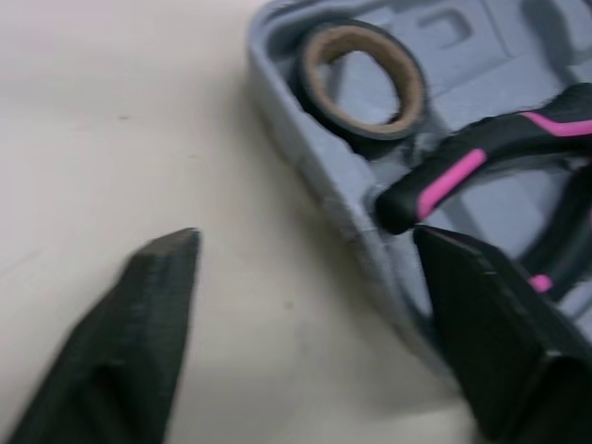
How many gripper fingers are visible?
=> There are two gripper fingers visible.
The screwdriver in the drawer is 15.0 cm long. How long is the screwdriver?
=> The screwdriver is 15.0 cm long.
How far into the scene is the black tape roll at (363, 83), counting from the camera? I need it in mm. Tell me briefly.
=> Roughly 110mm.
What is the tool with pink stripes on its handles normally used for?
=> It looks like a pliers-type hand tool, normally used for gripping or cutting things.
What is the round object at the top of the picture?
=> a roll of black tape
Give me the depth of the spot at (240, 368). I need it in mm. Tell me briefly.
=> 98mm, roughly.
